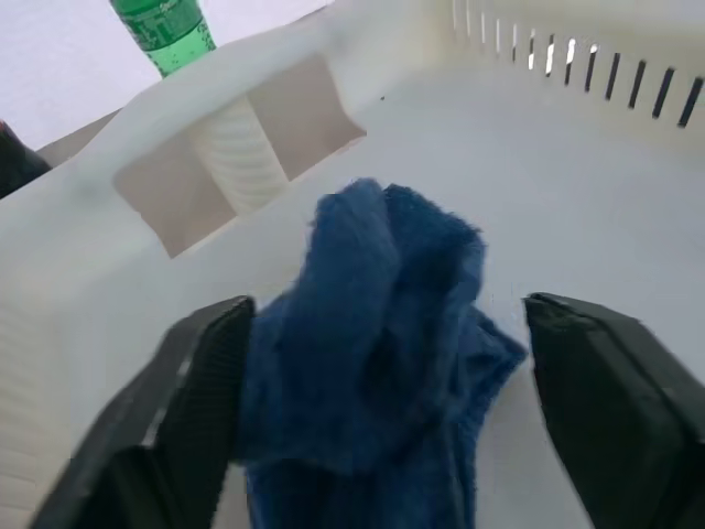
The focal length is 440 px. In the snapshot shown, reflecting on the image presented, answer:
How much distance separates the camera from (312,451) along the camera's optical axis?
3.32 inches

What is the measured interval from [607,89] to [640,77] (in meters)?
0.013

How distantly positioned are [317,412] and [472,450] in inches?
1.61

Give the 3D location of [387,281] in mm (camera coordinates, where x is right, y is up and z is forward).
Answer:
(9, -4, 94)

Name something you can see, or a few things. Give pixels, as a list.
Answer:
- blue sock (375, 363)

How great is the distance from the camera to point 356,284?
3.52 inches

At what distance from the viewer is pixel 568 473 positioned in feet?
0.262

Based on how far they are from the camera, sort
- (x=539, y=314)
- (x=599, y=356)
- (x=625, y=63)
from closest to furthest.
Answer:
(x=599, y=356) < (x=539, y=314) < (x=625, y=63)

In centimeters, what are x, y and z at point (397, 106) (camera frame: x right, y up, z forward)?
(2.5, 8.0, 21.9)

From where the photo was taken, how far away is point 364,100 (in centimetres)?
22.6

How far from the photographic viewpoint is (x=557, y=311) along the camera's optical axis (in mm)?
86

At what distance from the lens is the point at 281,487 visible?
0.091 meters

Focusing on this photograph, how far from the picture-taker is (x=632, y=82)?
0.536 ft

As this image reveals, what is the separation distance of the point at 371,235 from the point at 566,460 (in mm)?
58

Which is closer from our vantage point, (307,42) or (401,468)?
(401,468)

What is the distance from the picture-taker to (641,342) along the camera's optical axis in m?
0.069

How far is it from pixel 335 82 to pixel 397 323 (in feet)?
0.530
